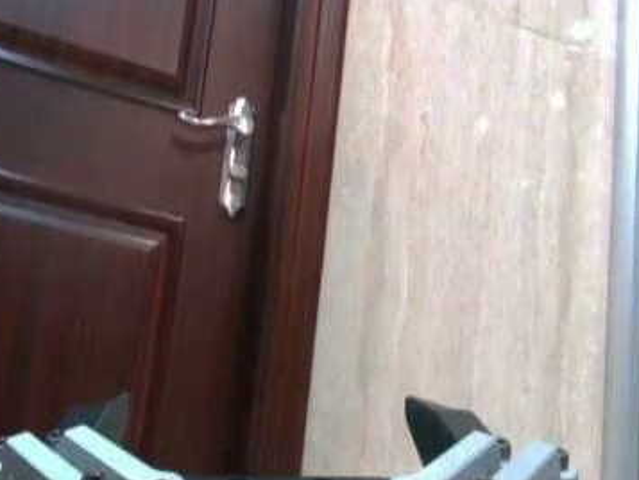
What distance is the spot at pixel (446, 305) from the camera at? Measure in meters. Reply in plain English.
The camera sees the spot at pixel (446, 305) at a depth of 0.885 m.
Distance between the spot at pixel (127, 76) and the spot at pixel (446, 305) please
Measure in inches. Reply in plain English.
The distance of the spot at pixel (127, 76) from the spot at pixel (446, 305) is about 21.3 in.
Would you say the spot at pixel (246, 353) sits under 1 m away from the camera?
Yes.
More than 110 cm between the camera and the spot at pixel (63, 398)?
No.
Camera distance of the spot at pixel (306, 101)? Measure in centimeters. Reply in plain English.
From where the picture was taken, the spot at pixel (306, 101) is about 83.7 cm away.
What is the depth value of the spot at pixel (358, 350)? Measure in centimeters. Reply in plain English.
Seen from the camera, the spot at pixel (358, 350) lies at a depth of 83.2 cm.
